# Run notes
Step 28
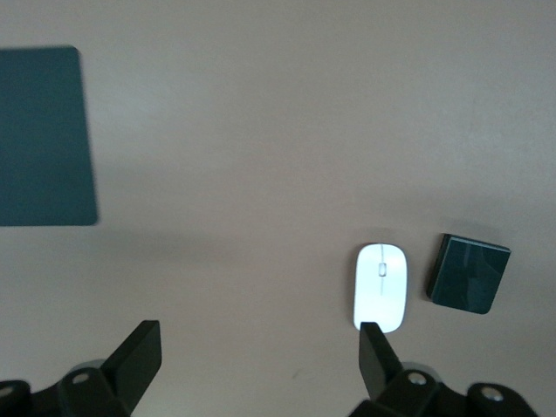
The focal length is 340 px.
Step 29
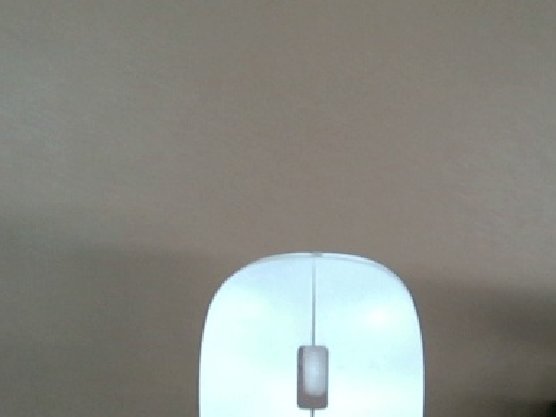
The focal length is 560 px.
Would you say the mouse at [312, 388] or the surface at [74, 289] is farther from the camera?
the surface at [74, 289]
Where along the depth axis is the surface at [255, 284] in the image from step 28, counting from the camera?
42 centimeters
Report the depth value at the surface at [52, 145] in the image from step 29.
31 centimeters
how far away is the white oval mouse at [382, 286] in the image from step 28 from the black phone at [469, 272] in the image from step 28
10 centimeters
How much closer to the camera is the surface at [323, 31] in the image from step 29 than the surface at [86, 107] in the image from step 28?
10 centimeters
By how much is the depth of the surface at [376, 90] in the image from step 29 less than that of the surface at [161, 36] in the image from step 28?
8 centimeters
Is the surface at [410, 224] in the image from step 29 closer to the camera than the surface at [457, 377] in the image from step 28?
yes
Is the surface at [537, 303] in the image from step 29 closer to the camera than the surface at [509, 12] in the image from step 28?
yes
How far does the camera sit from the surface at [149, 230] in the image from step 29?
30 centimeters
